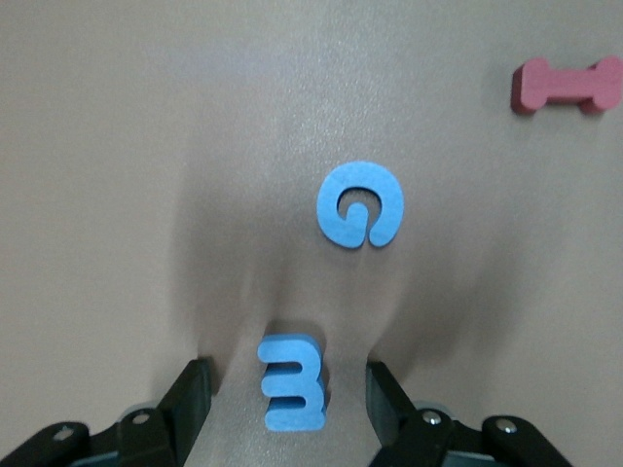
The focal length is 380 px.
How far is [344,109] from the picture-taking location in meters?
0.14

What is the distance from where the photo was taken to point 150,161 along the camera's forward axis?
0.15 metres

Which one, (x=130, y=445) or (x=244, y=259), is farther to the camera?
(x=244, y=259)

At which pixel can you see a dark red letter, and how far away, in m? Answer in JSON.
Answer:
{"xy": [568, 85], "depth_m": 0.125}

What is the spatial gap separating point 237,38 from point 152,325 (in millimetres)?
118

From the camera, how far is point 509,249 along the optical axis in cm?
13.9

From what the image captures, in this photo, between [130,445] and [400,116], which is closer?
[130,445]

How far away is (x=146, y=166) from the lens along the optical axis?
0.15 m

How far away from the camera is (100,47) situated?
145mm

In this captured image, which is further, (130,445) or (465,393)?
(465,393)

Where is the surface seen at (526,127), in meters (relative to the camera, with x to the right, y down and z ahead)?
(0.077, -0.039, 0.135)

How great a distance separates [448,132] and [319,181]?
0.165ft

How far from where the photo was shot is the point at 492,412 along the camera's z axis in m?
0.14

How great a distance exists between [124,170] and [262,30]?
7.6cm

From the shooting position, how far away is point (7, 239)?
155 mm

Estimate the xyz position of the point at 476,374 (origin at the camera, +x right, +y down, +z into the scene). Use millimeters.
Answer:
(62, 53, 143)

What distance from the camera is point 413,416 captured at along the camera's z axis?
10.8 cm

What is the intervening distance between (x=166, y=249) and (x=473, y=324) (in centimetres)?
12.3
